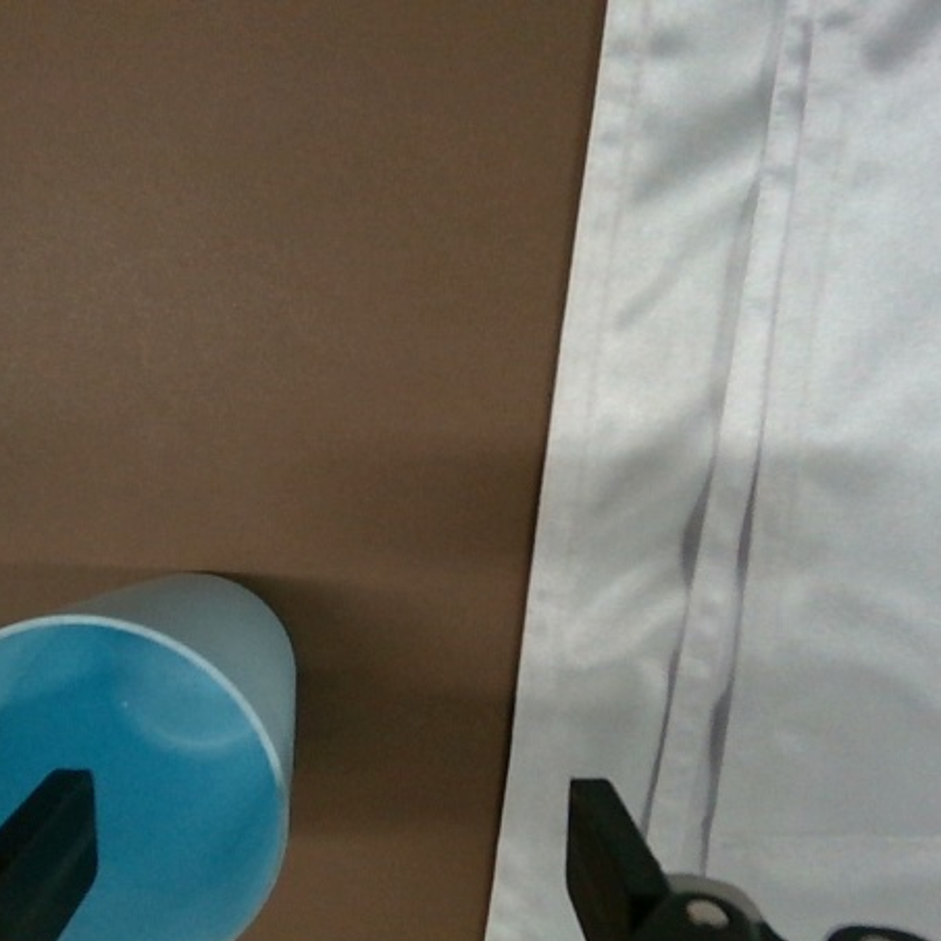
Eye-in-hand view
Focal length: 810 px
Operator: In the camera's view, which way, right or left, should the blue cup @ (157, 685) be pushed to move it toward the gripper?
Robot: right
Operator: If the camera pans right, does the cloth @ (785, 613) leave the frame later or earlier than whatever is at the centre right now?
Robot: later
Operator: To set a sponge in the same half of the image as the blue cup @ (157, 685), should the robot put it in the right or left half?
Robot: left
